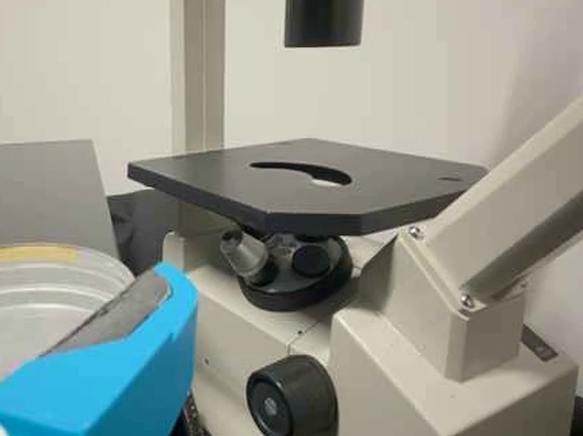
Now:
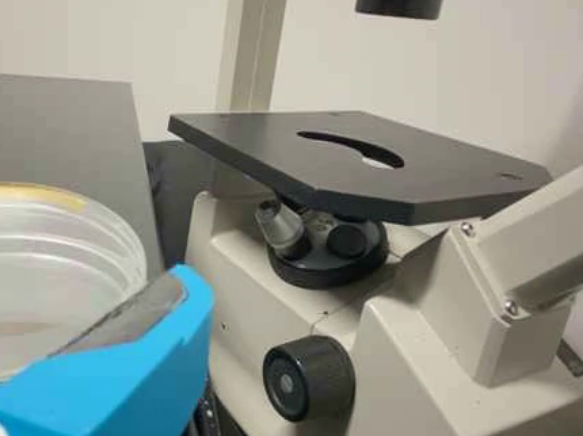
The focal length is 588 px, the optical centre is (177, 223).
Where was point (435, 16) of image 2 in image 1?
[358, 42]
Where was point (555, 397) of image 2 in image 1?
[526, 383]
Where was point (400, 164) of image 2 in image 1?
[348, 181]
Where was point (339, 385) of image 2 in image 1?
[320, 400]
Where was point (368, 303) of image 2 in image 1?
[336, 316]
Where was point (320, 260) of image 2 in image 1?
[288, 283]
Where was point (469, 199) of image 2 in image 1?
[414, 204]
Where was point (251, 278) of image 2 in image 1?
[226, 309]
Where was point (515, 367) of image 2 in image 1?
[484, 359]
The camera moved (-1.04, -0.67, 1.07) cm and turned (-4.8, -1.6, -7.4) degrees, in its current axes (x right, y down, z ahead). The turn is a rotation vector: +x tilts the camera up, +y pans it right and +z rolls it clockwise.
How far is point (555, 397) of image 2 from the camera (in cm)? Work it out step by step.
Match in image 1: (526, 383)
Lens distortion: too large to triangulate
Estimated depth ≈ 29.1 cm
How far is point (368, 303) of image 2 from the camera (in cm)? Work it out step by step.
Match in image 1: (336, 316)
Lens distortion: small
Without the rotation = (336, 316) rotated by (4.8, 1.6, 7.4) degrees = (342, 287)
Parallax in x = 342 - 368 = -26 px
Pixels from centre = 342 - 177 = 165 px
Depth = (focal length · move right - pixels from centre · move ahead) / parallax = (588 · (-1.04) - 165 · 1.07) / (-26) = (-611.52 - 176.55) / (-26) = -788.07 / (-26) = 30.3 cm
